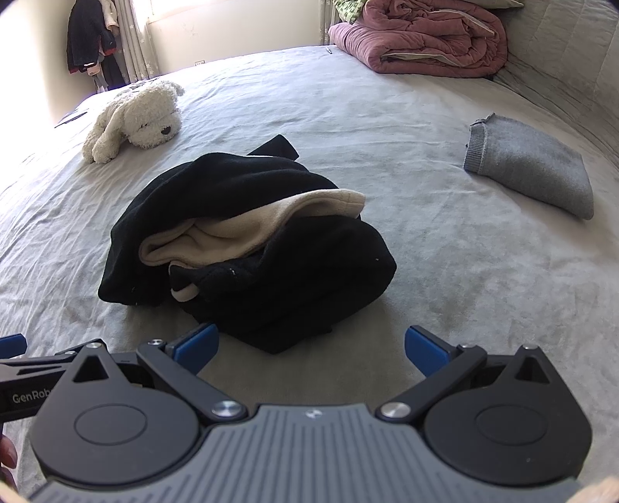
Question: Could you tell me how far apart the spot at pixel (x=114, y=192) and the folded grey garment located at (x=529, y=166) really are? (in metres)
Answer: 0.580

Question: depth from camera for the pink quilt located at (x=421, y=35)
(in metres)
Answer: 0.610

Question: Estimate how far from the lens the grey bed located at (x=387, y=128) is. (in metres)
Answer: 0.413

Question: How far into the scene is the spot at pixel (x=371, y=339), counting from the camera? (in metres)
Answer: 0.191

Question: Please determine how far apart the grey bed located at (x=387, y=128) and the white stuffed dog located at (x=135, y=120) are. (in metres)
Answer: 0.441

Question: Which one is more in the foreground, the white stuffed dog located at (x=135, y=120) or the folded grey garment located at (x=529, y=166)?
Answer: folded grey garment

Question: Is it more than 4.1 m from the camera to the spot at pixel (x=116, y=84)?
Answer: nope

